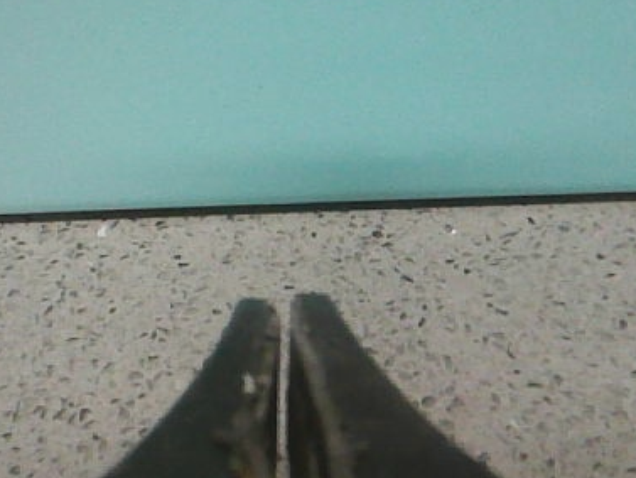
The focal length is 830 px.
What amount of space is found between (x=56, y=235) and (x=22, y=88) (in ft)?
0.146

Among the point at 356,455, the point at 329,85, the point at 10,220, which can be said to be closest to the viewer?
the point at 356,455

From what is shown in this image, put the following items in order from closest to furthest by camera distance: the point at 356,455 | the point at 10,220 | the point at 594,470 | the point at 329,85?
the point at 356,455
the point at 594,470
the point at 329,85
the point at 10,220

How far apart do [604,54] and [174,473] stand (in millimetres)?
147

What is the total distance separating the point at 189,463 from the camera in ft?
0.236

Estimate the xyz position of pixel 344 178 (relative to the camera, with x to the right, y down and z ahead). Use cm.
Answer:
(0.7, -1.5, 20.7)

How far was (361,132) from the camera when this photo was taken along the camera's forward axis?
0.196 metres

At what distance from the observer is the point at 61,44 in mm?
175

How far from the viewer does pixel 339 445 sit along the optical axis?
7.6 cm

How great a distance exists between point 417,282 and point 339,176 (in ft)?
0.106

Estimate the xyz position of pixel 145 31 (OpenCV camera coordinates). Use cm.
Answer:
(-3.7, -4.4, 17.3)

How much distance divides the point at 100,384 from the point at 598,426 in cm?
10.1

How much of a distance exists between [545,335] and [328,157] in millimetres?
64

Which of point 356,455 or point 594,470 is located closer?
point 356,455

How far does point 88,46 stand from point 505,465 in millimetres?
120

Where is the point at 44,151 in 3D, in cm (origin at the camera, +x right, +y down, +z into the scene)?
(-6.6, -2.1, 19.6)

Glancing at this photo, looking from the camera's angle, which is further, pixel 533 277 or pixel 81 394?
pixel 533 277

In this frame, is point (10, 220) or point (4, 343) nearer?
point (4, 343)

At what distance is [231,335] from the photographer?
0.100 metres

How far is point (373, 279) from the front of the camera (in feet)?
0.656

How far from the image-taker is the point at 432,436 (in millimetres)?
79

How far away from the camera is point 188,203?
0.212 meters

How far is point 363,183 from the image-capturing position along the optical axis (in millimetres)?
208
